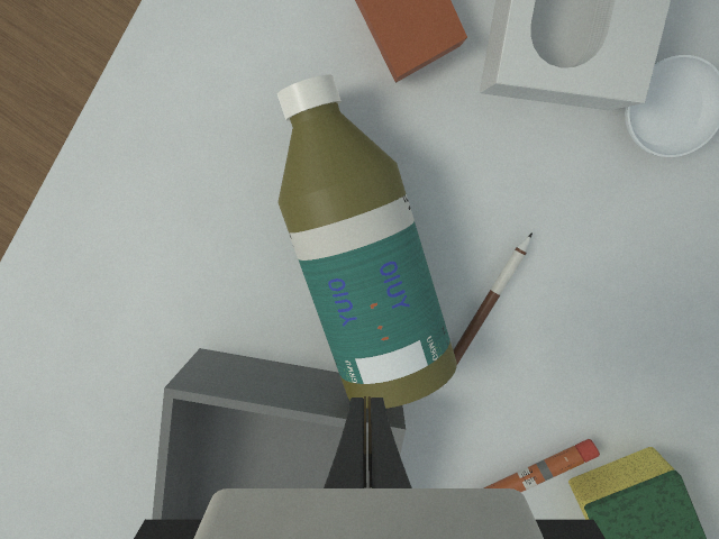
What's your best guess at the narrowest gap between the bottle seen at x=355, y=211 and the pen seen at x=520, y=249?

14 millimetres.

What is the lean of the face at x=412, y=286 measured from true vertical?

48°.

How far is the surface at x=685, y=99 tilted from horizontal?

0°.

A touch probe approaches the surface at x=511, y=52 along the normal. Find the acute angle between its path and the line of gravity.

0°.

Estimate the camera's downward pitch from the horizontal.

77°.

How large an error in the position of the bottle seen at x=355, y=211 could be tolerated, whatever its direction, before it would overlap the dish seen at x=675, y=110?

130 millimetres.

